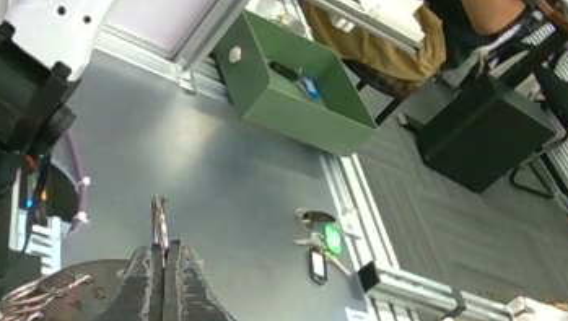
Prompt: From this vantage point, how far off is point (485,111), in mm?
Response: Roughly 3315 millimeters.

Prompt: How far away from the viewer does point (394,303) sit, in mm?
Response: Roughly 849 millimeters.

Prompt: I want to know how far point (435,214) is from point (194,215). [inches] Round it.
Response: Roughly 99 inches.

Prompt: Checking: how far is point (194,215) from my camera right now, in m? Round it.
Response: Roughly 0.72 meters.

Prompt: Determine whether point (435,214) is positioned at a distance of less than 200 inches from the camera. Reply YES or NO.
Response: YES.

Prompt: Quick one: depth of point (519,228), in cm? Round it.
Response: Roughly 363 centimeters.

